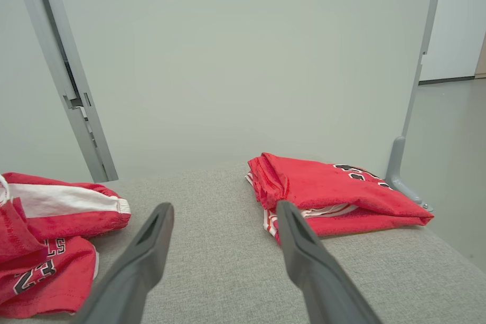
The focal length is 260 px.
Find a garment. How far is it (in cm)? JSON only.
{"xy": [3, 255], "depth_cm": 22.9}
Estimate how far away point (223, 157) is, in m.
0.829
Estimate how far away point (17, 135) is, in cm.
72.1
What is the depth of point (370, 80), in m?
0.783
